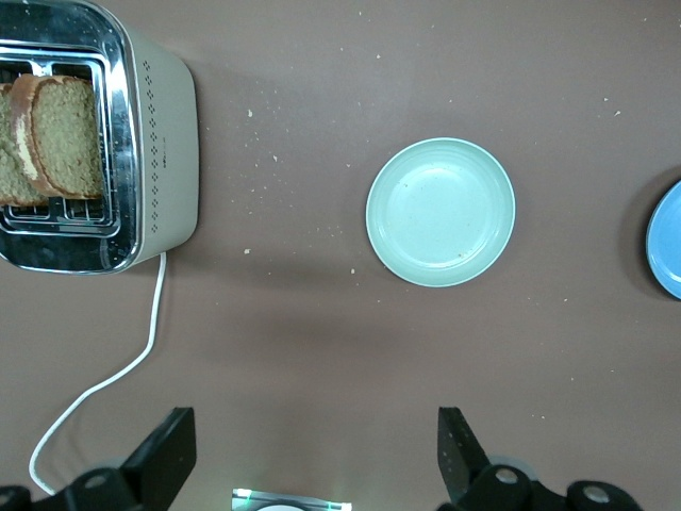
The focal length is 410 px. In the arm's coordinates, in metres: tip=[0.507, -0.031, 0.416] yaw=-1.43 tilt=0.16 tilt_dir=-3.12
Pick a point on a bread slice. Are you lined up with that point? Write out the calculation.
Bread slice: at (55, 130)
Going straight down, the gripper lands at: (341, 231)
Error right in the picture ≈ -0.237 m
Error up in the picture ≈ 0.128 m
Picture right, in the arm's axes = (cos(yaw), sin(yaw)) = (cos(-1.43), sin(-1.43)) = (0.140, -0.990)
Picture up, in the arm's axes = (-sin(yaw), cos(yaw)) = (0.990, 0.140)
Move = error right × picture right + error up × picture up = -0.237 × (0.140, -0.990) + 0.128 × (0.990, 0.140) = (0.094, 0.253) m
Target = tip + move = (0.507, -0.031) + (0.094, 0.253) = (0.601, 0.222) m
Distance to move = √(0.094² + 0.253²) = 0.270 m
Lined up (within 0.02 m)? 0.270 ≥ 0.02, so no
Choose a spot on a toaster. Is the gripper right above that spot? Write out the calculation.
Toaster: at (145, 213)
Going straight down, the gripper lands at: (341, 231)
Error right in the picture ≈ -0.189 m
Error up in the picture ≈ 0.051 m
Picture right, in the arm's axes = (cos(yaw), sin(yaw)) = (cos(-1.43), sin(-1.43)) = (0.140, -0.990)
Picture up, in the arm's axes = (-sin(yaw), cos(yaw)) = (0.990, 0.140)
Move = error right × picture right + error up × picture up = -0.189 × (0.140, -0.990) + 0.051 × (0.990, 0.140) = (0.024, 0.194) m
Target = tip + move = (0.507, -0.031) + (0.024, 0.194) = (0.531, 0.163) m
Distance to move = √(0.024² + 0.194²) = 0.195 m
Lined up (within 0.02 m)? 0.195 ≥ 0.02, so no
